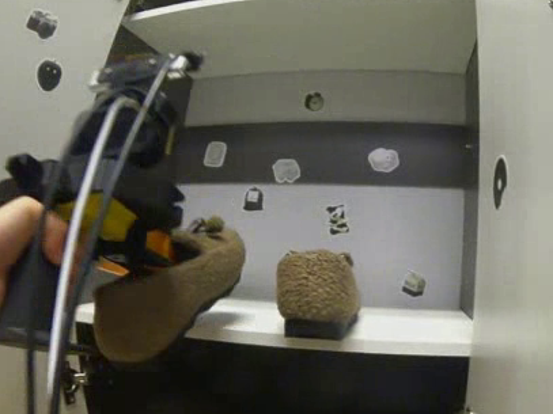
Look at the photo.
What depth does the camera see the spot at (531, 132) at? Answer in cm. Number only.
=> 22.7
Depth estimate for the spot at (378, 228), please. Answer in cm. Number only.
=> 69.3
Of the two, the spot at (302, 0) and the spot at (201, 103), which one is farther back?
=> spot at (201, 103)
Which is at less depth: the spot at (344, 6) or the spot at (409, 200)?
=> spot at (344, 6)
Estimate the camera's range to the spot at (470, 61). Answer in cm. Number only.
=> 60.4
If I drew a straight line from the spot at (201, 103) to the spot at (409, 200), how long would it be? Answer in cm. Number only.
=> 43.7
